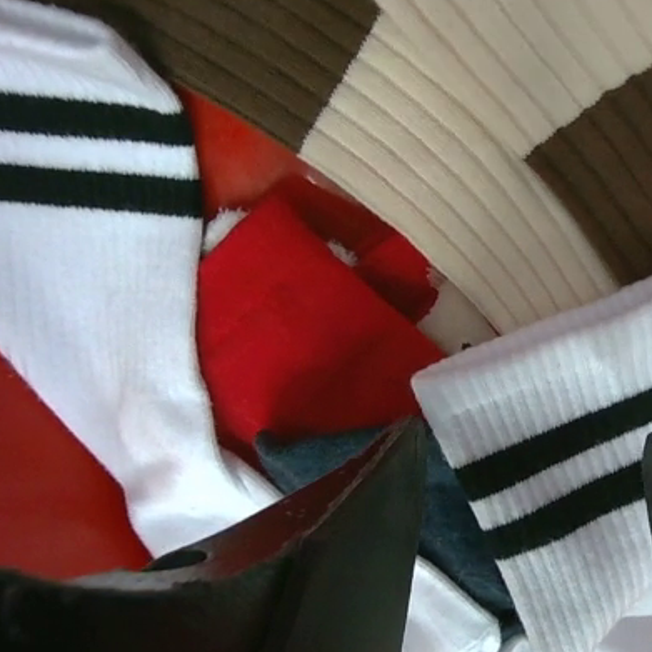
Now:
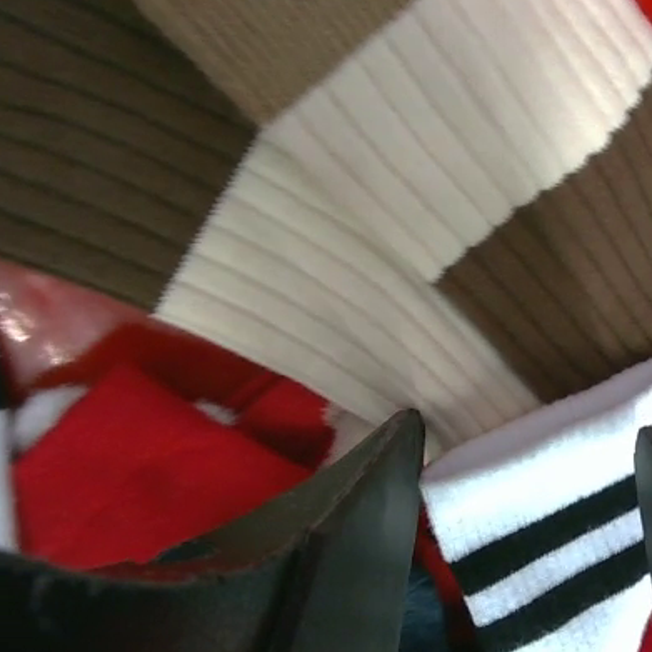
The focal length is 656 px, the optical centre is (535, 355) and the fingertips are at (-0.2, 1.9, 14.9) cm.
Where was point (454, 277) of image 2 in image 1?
[545, 156]
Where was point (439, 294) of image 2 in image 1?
[531, 172]
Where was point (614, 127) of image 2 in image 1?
out of view
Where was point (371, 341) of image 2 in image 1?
[466, 209]
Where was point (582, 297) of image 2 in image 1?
out of view
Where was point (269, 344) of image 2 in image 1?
[383, 198]
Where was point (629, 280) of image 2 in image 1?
out of view
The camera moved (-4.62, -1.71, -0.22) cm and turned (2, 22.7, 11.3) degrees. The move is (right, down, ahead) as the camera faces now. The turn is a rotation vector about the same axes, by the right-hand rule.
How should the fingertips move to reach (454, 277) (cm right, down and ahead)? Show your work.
In image 1: (545, 156)
Lens distortion: small
Corrected for the turn = (545, 156) rotated by (-2, -22.7, -11.3) degrees = (233, 194)
Disparity in x = 233 - 454 = -221 px
Pixels from centre = 233 - 535 = -302 px
Depth = (focal length * move right - pixels from centre * move ahead) / disparity = (656 * (-4.62) - (-302) * (-0.22)) / (-221) = (-3030.72 - 66.44) / (-221) = -3097.16 / (-221) = 14.0 cm
Right of the camera = (x - centre x) * depth / focal length = (454 - 535) * 14.0 / 656 = -1.7 cm
Down from the camera = (y - centre y) * depth / focal length = (277 - 355) * 14.0 / 656 = -1.7 cm
Offset = (right, down, depth) - fingertips = (-1.7, -1.7, 14.0) - (-0.2, 1.9, 14.9) = (-1.5, -3.6, -0.9) cm
Between the fingers? no
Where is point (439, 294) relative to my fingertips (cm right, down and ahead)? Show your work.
In image 1: (531, 172)
Lens distortion: small
Corrected for the turn = (531, 172) rotated by (-2, -22.7, -11.3) degrees = (220, 212)
Disparity in x = 220 - 439 = -219 px
Pixels from centre = 220 - 535 = -315 px
Depth = (focal length * move right - pixels from centre * move ahead) / disparity = (656 * (-4.62) - (-315) * (-0.22)) / (-219) = (-3030.72 - 69.3) / (-219) = -3100.02 / (-219) = 14.2 cm
Right of the camera = (x - centre x) * depth / focal length = (439 - 535) * 14.2 / 656 = -2.1 cm
Down from the camera = (y - centre y) * depth / focal length = (294 - 355) * 14.2 / 656 = -1.3 cm
Offset = (right, down, depth) - fingertips = (-2.1, -1.3, 14.2) - (-0.2, 1.9, 14.9) = (-1.9, -3.2, -0.7) cm
Between the fingers? no
